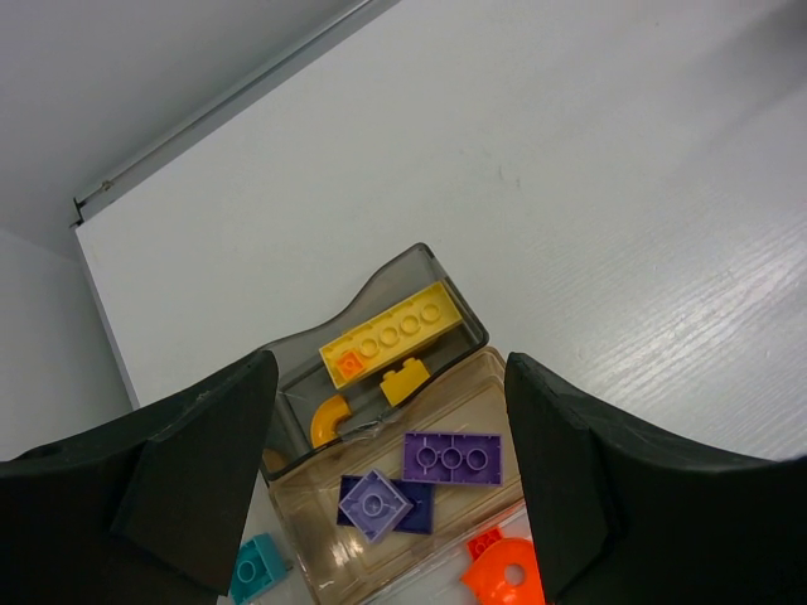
**Counting the hollow teal block at (259, 564) and the small orange plastic brick at (492, 536), how many lie further right in the image than the small orange plastic brick at (492, 536): one or none?**
none

**Sweeping the gripper from the image's right edge toward its left edge, which object does it meet first, the hollow teal block at (259, 564) or the purple brick at (458, 459)?**
the purple brick

**Turned upside down, would this picture show the small orange plastic brick at (492, 536) on the gripper's right?**
no

